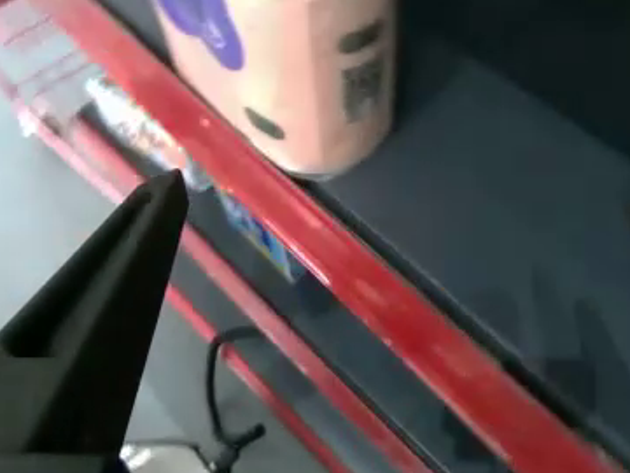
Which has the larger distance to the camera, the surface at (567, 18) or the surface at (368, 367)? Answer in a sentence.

The surface at (368, 367), it's more distant.

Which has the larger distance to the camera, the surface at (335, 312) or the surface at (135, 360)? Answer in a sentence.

The surface at (335, 312), it's more distant.

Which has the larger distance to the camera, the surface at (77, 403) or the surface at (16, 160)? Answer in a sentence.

The surface at (16, 160), it's more distant.

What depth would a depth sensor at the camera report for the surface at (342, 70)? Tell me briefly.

Somewhere near 258 millimetres.

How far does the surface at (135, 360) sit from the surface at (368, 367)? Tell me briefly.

About 618 millimetres apart.

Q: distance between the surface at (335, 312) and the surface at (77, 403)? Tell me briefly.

Roughly 660 millimetres in a straight line.

